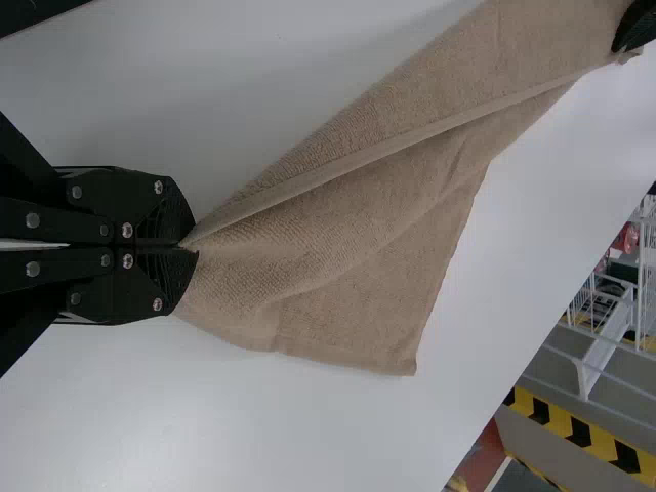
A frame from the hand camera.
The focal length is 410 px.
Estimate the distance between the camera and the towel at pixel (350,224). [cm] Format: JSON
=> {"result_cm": 31.7}
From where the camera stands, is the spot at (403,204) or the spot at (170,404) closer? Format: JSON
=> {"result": "spot at (170,404)"}
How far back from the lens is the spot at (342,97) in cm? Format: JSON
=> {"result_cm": 31.8}
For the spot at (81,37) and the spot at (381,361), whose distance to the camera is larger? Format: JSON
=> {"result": "spot at (381,361)"}
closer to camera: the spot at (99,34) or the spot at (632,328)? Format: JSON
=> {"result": "spot at (99,34)"}
